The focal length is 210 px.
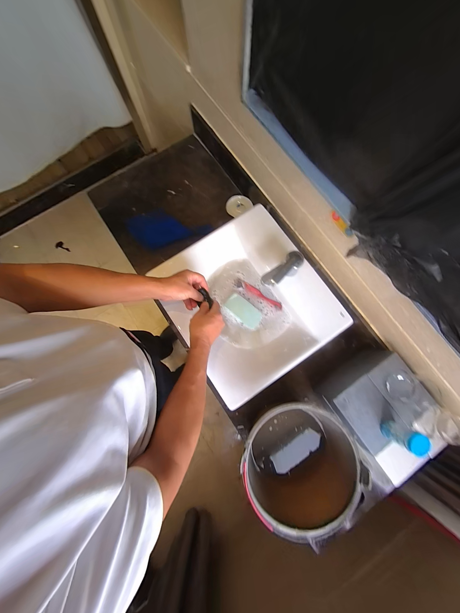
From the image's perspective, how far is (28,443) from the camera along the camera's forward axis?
0.564 ft

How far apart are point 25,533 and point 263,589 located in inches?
46.67

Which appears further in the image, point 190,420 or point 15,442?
point 190,420

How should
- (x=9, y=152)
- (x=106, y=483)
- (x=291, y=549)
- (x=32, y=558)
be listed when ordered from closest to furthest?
(x=32, y=558) → (x=106, y=483) → (x=291, y=549) → (x=9, y=152)

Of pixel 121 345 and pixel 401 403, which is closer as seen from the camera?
pixel 121 345

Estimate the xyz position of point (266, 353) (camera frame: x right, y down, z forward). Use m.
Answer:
(0.104, 0.135, 0.598)

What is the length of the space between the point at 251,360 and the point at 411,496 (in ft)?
2.120

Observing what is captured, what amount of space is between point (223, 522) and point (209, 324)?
1241 millimetres

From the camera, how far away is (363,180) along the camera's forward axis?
14.99 inches

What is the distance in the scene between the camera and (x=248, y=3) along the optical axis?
0.358 metres

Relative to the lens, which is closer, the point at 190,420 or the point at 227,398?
the point at 190,420

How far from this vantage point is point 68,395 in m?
0.221

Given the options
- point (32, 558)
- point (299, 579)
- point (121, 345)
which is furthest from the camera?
point (299, 579)

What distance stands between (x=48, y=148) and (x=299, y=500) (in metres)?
1.745

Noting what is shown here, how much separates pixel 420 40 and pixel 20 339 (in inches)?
26.53

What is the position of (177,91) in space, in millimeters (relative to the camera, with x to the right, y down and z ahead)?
(-268, -1099, 1064)

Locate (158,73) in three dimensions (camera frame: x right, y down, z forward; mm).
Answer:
(-347, -1129, 1008)

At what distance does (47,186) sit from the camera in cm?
162.0

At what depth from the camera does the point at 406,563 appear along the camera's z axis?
2.101 feet

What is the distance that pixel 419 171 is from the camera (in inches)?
11.50

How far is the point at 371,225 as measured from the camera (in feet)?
1.329

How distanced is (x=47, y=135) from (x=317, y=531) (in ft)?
5.655

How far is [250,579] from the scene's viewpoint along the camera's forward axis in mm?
859
